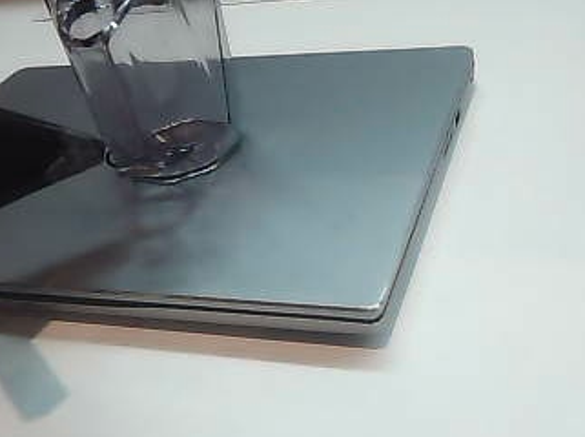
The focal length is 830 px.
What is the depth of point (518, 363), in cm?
29.3
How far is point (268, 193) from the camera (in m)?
0.383
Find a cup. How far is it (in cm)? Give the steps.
Location: (135, 13)
Edges: (77, 74), (227, 44)
Apparent size = √((227 - 77)² + (74 - 44)²) = 153 px
Actual size ≈ 7.1 cm
Distance = focal length · actual size / apparent size = 830 · 7.1 / 153 = 38.5 cm
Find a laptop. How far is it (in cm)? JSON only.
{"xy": [297, 237], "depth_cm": 35.1}
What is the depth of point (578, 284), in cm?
32.0
